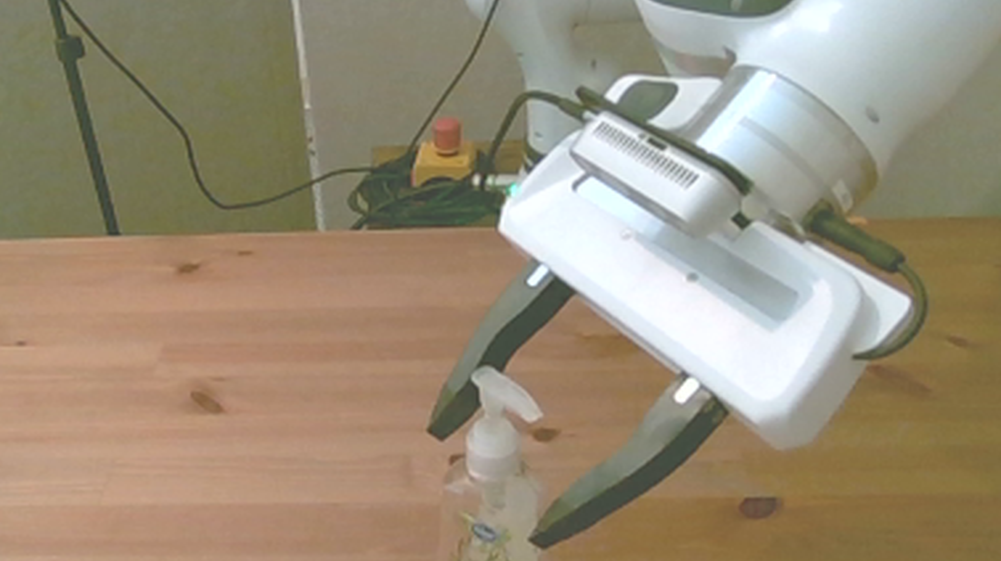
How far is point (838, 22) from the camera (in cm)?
45.4
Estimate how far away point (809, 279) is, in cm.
43.1
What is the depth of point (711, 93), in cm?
47.7
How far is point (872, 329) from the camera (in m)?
0.420
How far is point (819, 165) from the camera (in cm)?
44.8
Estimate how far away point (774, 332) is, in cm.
42.8
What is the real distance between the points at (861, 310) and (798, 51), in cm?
12.4
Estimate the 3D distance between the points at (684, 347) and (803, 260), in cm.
6.1
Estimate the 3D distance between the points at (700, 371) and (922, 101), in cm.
15.8
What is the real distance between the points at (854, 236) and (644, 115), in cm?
11.5
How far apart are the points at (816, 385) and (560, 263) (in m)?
0.143
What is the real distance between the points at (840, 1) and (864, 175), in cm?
7.7
